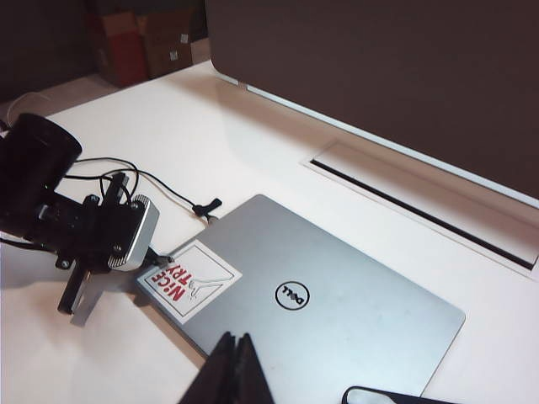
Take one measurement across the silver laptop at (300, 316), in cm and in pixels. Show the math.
Real size ≈ 31.8 cm
Endpoints: (182, 247), (423, 388)
Size in the image = √((423 − 182)² + (388 − 247)²) = 279 px
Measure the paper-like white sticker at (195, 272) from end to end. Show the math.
Real size ≈ 9.0 cm
Endpoints: (159, 302), (216, 255)
Size in the image = √((216 − 159)² + (302 − 255)²) = 74 px
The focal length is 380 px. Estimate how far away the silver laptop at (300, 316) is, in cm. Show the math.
Depth = focal length × real size ÷ size in the image = 380 × 31.8 ÷ 279 = 43.3 cm
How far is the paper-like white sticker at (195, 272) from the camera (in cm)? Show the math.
Depth = focal length × real size ÷ size in the image = 380 × 9.0 ÷ 74 = 46.2 cm
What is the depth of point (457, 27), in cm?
53.1
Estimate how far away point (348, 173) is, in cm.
67.2
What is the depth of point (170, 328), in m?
0.434
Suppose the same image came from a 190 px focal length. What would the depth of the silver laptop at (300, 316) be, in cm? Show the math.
Depth = focal length × real size ÷ size in the image = 190 × 31.8 ÷ 279 = 21.7 cm
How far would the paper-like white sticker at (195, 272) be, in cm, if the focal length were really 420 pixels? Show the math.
Depth = focal length × real size ÷ size in the image = 420 × 9.0 ÷ 74 = 51.1 cm
